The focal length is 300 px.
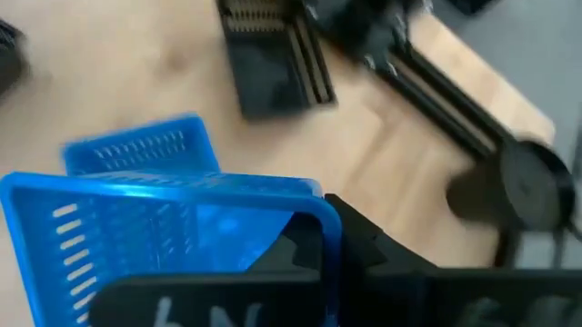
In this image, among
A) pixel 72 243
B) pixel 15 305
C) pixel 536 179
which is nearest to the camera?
pixel 72 243

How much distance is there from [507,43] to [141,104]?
2251 millimetres

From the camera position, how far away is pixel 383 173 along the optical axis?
0.401 metres

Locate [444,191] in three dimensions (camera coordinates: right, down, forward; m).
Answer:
(0.224, 0.040, 0.427)

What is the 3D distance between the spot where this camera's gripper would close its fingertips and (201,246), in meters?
0.082

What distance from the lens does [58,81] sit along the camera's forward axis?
30.3 centimetres

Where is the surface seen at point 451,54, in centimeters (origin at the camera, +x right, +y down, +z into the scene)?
(28.2, -19.1, 51.3)

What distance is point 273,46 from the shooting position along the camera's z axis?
39.9 centimetres

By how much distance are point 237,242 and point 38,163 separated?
0.247 metres

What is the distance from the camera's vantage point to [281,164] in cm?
35.7

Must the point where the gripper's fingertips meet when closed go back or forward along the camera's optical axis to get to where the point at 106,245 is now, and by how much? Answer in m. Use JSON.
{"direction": "forward", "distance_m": 0.026}

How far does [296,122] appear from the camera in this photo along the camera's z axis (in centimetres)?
37.9

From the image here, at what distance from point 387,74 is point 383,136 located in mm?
99

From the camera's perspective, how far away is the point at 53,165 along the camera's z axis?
281mm

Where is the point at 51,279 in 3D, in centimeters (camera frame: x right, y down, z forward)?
(-9.4, 4.6, 11.5)

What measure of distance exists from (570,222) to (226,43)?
1.556 feet

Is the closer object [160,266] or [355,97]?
[160,266]

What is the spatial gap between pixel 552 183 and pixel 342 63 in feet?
1.022

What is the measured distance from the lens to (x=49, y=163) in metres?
0.280

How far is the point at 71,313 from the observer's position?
12.4 cm

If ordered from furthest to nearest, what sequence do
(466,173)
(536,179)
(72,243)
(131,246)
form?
(466,173) → (536,179) → (131,246) → (72,243)

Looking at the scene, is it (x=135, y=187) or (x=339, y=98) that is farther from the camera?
(x=339, y=98)

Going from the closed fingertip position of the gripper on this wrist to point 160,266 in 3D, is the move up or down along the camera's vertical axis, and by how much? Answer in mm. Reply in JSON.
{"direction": "down", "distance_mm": 37}

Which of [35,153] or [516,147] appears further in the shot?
[516,147]

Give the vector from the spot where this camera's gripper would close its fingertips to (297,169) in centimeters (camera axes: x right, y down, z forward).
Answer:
(-0.1, -1.2, 25.2)

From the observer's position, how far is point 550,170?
1.214 ft

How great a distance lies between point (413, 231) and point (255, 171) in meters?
0.224
